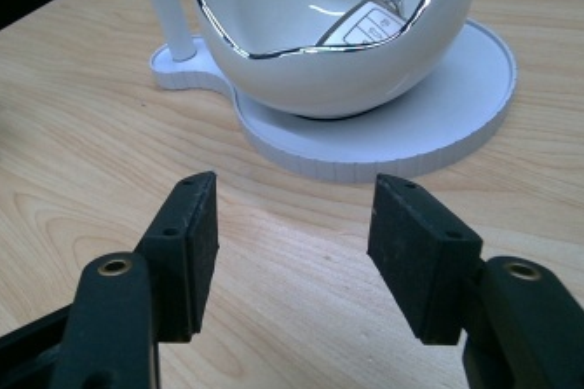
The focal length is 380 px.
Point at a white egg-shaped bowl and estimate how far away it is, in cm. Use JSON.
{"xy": [269, 20], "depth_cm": 23.6}
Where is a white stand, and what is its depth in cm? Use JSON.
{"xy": [407, 138], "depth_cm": 19.2}
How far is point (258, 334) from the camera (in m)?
0.157
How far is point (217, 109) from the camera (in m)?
0.267
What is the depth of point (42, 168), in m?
0.266
